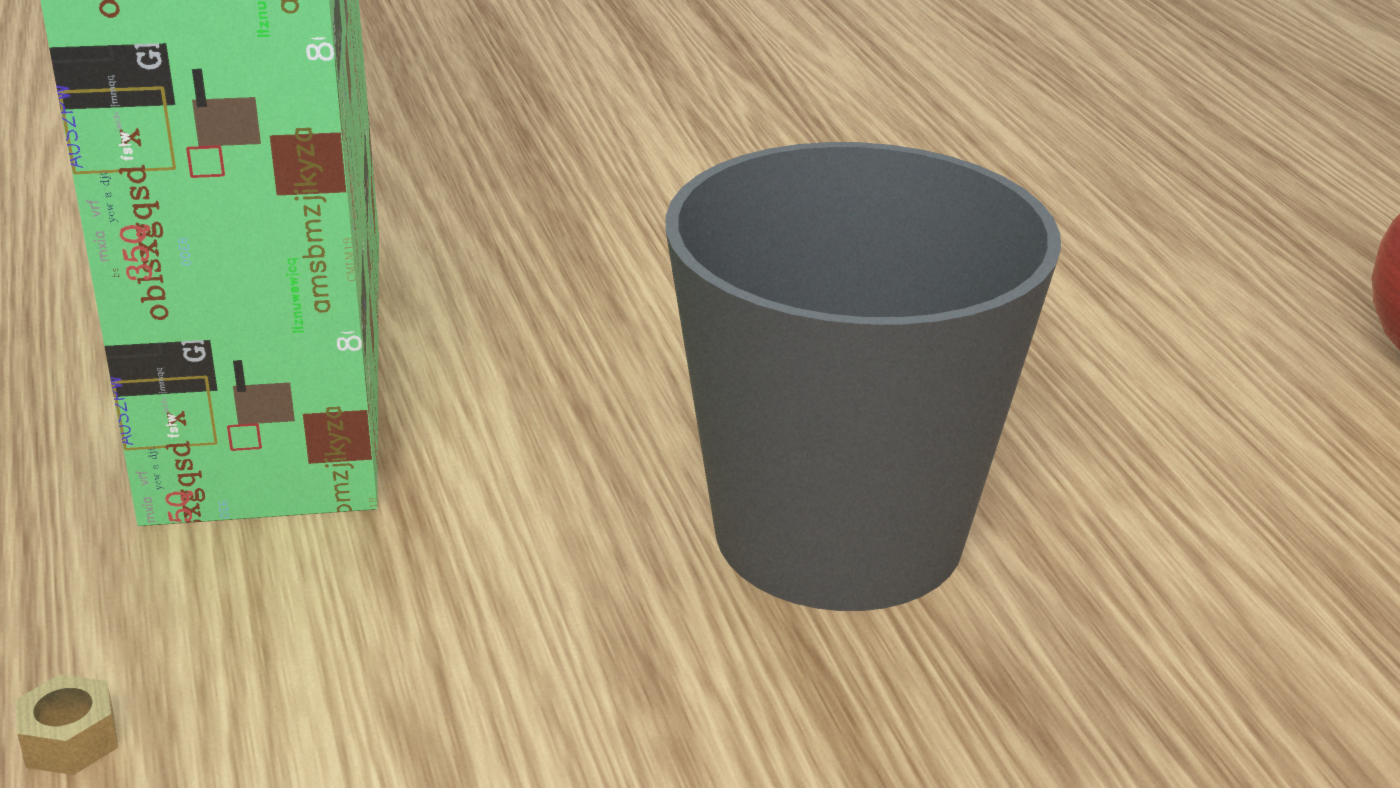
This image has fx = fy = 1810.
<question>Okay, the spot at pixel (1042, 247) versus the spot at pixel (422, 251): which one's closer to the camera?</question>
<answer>spot at pixel (1042, 247)</answer>
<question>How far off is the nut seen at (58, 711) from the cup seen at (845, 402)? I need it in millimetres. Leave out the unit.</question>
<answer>186</answer>
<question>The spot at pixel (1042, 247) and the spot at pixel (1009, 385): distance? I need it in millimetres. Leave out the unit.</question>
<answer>33</answer>
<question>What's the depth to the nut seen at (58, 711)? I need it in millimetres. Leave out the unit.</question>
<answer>399</answer>
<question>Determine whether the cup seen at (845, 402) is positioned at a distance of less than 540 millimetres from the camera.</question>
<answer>yes</answer>
